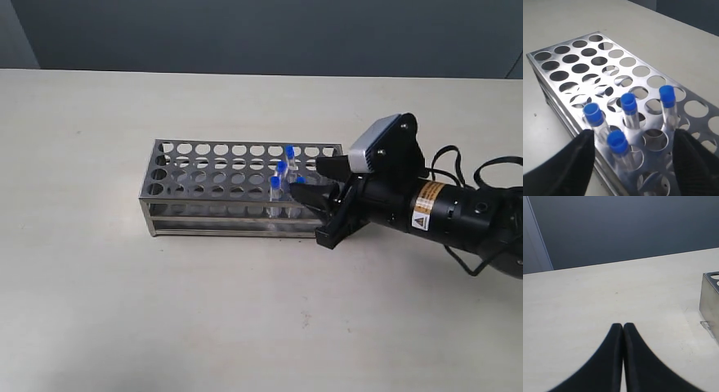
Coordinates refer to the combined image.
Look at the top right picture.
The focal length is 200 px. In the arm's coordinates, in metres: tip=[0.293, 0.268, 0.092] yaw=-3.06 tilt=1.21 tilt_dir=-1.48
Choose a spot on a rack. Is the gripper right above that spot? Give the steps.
Rack: pixel (530, 56)
Where the gripper would land: (634, 170)
Error right in the image: about -0.132 m
Error up in the image: about 0.152 m
Image right, in the arm's axes = (cos(yaw), sin(yaw)) = (cos(-3.06), sin(-3.06)) = (-0.997, -0.082)
Image up, in the arm's axes = (-sin(yaw), cos(yaw)) = (0.082, -0.997)
Move = error right * image right + error up * image up = -0.132 * (-0.997, -0.082) + 0.152 * (0.082, -0.997) = (0.144, -0.141) m
New position = tip + move = (0.293, 0.268) + (0.144, -0.141) = (0.437, 0.127) m
Length of the move = sqrt(0.144^2 + (-0.141)^2) = 0.202 m
Lined up (within 0.02 m)? 0.202 >= 0.02, so no
